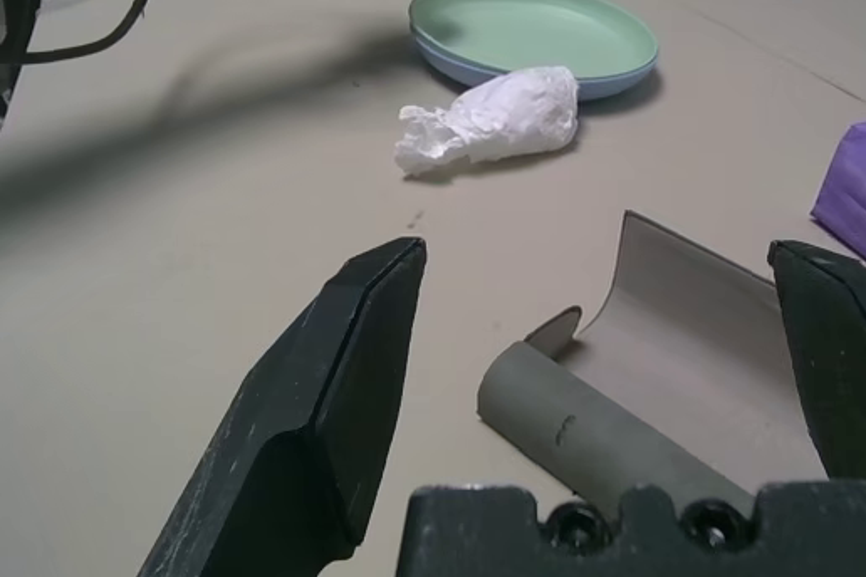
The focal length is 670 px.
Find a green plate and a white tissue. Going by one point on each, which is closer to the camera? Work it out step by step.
Green plate: pixel (500, 24), depth ≈ 54.5 cm
White tissue: pixel (524, 111), depth ≈ 37.5 cm
Comparison: 37.5 < 54.5
Closer: white tissue
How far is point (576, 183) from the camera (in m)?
0.373
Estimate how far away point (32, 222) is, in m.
0.289
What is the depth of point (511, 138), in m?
0.370
